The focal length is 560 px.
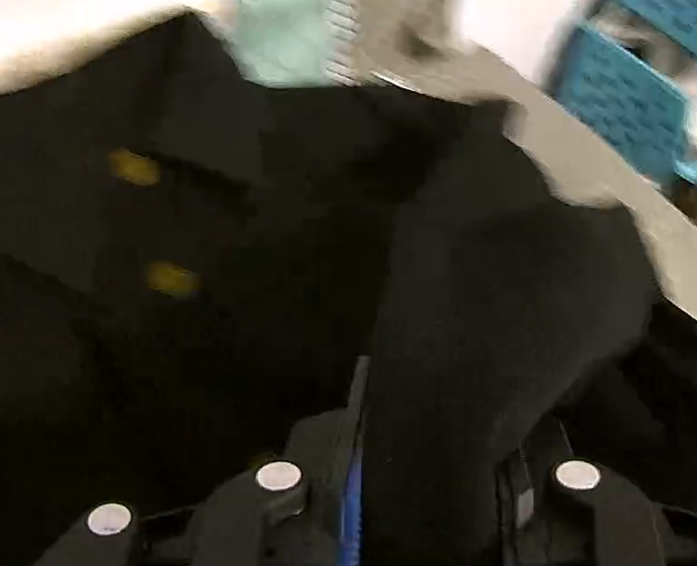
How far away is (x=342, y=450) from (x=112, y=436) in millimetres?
124

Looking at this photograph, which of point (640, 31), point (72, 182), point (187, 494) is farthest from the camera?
point (640, 31)

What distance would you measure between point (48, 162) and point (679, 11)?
74.6cm

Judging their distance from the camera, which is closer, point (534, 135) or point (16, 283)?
point (16, 283)

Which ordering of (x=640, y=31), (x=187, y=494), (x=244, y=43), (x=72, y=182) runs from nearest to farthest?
1. (x=187, y=494)
2. (x=72, y=182)
3. (x=244, y=43)
4. (x=640, y=31)

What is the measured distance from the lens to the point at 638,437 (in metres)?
0.217

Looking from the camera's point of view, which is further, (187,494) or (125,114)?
(125,114)

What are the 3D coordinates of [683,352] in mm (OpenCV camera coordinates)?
(163, 38, 240)

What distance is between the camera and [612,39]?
66.5 cm

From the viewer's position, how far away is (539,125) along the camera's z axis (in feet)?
1.232

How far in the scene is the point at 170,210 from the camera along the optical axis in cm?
23.2

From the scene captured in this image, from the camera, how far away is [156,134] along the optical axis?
0.791 feet

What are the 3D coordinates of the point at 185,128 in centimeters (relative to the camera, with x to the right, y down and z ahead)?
(-7.7, -7.0, 24.7)

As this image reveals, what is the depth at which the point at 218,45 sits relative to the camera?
271mm

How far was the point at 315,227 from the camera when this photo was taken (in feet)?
0.765

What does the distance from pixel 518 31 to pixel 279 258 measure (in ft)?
1.732

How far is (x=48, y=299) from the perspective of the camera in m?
0.198

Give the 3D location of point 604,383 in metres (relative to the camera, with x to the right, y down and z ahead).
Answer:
(0.111, 0.046, 0.227)

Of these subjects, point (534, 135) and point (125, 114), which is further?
point (534, 135)

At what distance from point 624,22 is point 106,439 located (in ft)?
2.590

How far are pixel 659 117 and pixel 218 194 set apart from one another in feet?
2.161

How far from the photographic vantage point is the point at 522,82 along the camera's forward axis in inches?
15.86

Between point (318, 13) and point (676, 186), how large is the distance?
61.7cm
